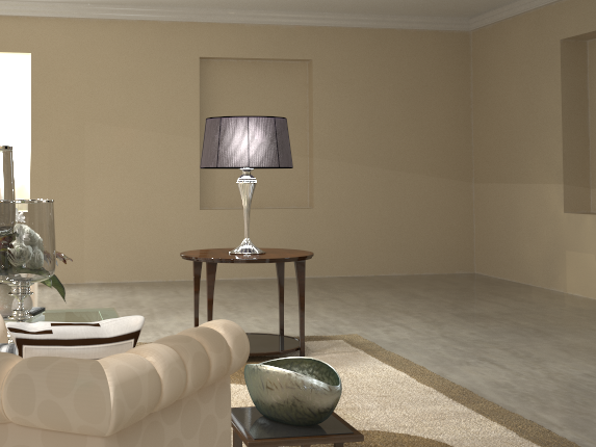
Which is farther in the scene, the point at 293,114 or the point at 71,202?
the point at 293,114

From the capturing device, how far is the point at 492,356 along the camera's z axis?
4.75m

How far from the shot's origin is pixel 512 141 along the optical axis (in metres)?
7.97

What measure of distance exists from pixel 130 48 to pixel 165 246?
1.74 m

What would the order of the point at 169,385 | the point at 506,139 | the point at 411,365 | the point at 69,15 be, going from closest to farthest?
the point at 169,385 < the point at 411,365 < the point at 69,15 < the point at 506,139

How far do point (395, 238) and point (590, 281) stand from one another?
198cm

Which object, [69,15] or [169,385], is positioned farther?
[69,15]

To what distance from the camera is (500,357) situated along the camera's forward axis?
186 inches

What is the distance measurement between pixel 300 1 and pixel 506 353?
12.8 feet

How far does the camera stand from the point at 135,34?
7757 millimetres

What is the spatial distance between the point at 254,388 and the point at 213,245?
5.25 m

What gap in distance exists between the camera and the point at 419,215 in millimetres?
8546

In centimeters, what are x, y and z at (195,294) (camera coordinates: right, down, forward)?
(-53, 37, 480)

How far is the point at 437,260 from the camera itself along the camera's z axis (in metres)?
8.61

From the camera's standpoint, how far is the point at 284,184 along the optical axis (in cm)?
834

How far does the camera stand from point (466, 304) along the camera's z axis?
663 centimetres

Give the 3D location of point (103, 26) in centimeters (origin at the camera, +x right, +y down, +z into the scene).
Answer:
(-166, -168, 768)

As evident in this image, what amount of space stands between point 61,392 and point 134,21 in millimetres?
6485

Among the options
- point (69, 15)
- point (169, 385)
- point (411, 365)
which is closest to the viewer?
point (169, 385)

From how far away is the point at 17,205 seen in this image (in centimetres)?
301

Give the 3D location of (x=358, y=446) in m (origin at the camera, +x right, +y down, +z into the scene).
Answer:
(0.19, 0.72, 3.12)

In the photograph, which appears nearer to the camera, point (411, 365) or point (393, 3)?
point (411, 365)

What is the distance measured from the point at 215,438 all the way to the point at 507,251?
20.6 ft
